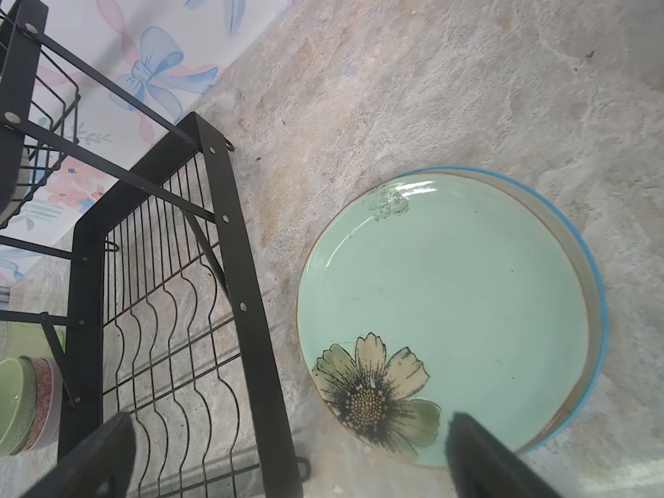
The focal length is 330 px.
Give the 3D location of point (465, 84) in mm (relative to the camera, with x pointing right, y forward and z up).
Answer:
(118, 315, 141)

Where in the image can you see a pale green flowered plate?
(446,306)

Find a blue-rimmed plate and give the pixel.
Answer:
(598, 306)

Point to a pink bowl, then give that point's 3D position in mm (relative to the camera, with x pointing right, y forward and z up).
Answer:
(48, 402), at (-369, 386, -187)

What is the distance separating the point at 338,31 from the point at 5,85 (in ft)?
1.126

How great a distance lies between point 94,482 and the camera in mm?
69

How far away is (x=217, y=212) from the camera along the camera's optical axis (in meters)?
0.327

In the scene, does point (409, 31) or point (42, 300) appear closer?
point (409, 31)

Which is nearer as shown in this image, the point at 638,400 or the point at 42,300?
the point at 638,400

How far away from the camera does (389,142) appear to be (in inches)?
13.20

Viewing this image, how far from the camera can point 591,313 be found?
21.3 centimetres

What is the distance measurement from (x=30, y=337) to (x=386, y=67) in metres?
0.633

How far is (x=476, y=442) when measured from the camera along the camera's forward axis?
8.5 cm

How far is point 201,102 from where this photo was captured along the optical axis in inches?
19.86

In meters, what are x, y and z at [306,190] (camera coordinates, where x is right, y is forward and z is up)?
(-0.032, 0.367, 0.062)

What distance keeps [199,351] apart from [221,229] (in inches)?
5.26

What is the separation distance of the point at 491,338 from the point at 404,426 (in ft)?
0.279

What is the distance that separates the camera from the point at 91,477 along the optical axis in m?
0.068

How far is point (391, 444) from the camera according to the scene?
24.1cm
